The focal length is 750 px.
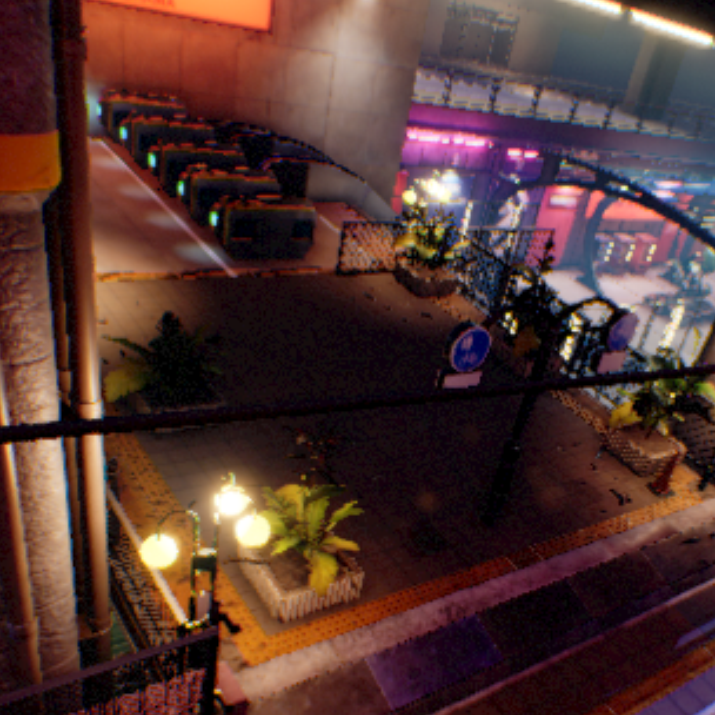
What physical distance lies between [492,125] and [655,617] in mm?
28382

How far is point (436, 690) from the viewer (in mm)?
7758

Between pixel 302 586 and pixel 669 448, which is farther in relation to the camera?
pixel 669 448

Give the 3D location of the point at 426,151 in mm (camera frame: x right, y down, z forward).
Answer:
(3110, -8189, 33278)

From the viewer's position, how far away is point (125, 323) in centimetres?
1384

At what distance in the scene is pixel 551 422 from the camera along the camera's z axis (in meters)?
13.3

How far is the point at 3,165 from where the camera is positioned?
5.09m

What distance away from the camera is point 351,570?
337 inches

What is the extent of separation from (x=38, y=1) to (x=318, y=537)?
5510 millimetres

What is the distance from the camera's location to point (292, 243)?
1760cm

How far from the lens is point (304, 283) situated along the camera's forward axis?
1679 centimetres

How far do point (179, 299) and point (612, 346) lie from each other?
8425mm

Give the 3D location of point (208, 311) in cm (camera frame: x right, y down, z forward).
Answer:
(-262, -68, 1479)

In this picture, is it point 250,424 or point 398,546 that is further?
point 250,424

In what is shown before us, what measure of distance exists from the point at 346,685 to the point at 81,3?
6.11 metres

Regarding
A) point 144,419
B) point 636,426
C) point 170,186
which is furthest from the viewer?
point 170,186

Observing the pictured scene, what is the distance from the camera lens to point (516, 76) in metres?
57.7

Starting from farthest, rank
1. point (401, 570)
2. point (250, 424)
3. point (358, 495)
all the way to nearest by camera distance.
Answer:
1. point (250, 424)
2. point (358, 495)
3. point (401, 570)

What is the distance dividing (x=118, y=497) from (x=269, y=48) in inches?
714

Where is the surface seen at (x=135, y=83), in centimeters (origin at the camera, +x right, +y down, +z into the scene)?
(-554, -680, 2258)

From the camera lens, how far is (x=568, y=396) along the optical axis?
14.3m

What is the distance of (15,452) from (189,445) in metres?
5.34

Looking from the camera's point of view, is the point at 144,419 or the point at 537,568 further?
the point at 537,568
